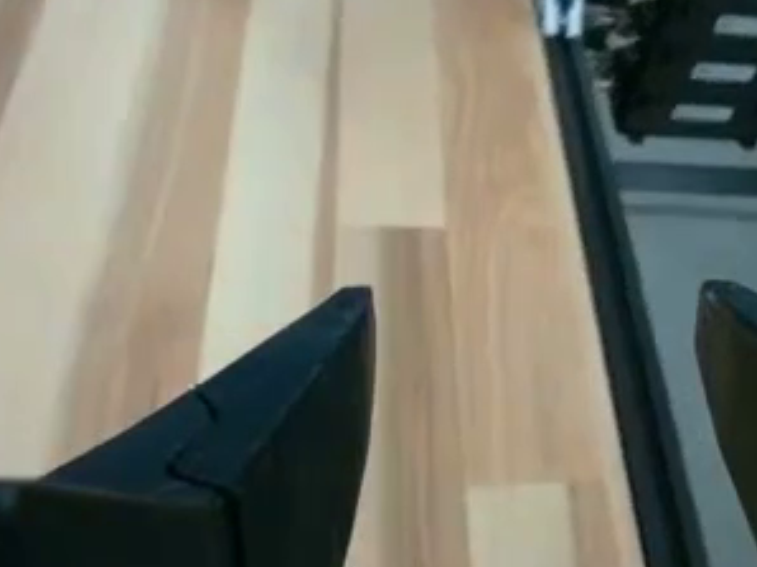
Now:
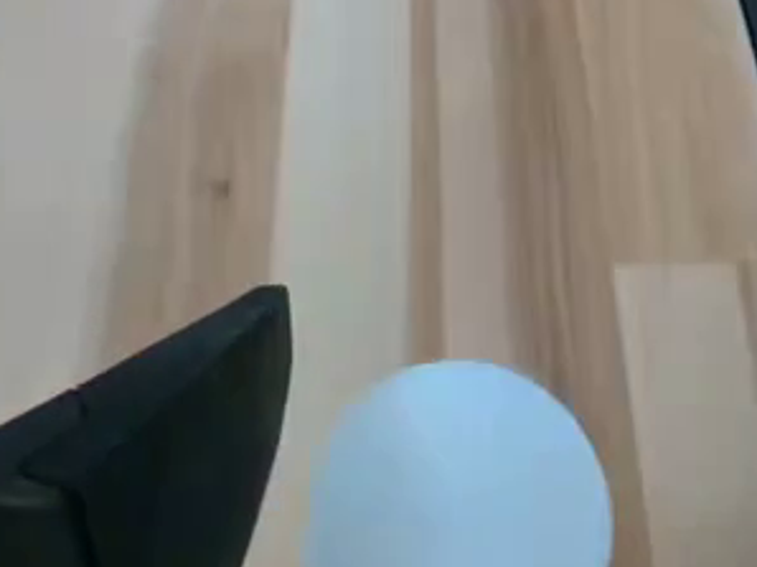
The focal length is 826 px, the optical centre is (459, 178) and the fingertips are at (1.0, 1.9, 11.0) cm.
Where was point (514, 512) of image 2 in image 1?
out of view
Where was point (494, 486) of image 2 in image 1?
out of view
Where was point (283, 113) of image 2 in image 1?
[201, 354]
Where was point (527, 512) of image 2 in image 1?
out of view
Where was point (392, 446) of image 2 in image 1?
out of view
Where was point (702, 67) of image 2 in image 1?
[549, 308]
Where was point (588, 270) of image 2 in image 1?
[446, 494]
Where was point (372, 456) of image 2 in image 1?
out of view
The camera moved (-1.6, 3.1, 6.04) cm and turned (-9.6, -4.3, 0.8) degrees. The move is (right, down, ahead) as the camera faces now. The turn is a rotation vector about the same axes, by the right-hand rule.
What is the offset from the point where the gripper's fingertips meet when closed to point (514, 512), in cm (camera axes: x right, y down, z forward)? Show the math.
In image 1: out of view, so can't triangulate
Depth by eye ≈ 11.8 cm
Right of the camera = (x - centre x) * depth / focal length = (514 - 459) * 11.8 / 826 = 0.8 cm
Down from the camera = (y - centre y) * depth / focal length = (512 - 178) * 11.8 / 826 = 4.8 cm
From the fingertips = (right, down, depth) - fingertips = (0.8, 4.8, 11.8) - (1.0, 1.9, 11.0) = (-0.2, 2.9, 0.8) cm
Between the fingers? no
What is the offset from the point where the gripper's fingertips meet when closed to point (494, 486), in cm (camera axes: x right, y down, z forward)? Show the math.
In image 1: out of view, so can't triangulate
Depth by eye ≈ 12.0 cm
Right of the camera = (x - centre x) * depth / focal length = (494 - 459) * 12.0 / 826 = 0.5 cm
Down from the camera = (y - centre y) * depth / focal length = (486 - 178) * 12.0 / 826 = 4.5 cm
From the fingertips = (right, down, depth) - fingertips = (0.5, 4.5, 12.0) - (1.0, 1.9, 11.0) = (-0.5, 2.6, 1.0) cm
Between the fingers? no
